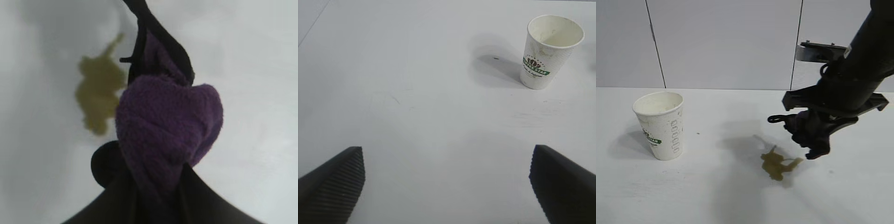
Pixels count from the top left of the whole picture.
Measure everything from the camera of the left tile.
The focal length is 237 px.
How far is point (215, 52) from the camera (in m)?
0.201
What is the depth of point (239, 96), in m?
0.208
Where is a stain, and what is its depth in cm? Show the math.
Location: (98, 95)
Endpoints: (93, 132), (105, 48)
Apparent size = sqrt((105 - 93)**2 + (132 - 48)**2) = 85 px
Actual size ~ 7.5 cm
Depth = focal length * actual size / apparent size = 237 * 7.5 / 85 = 20.9 cm
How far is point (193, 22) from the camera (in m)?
0.200
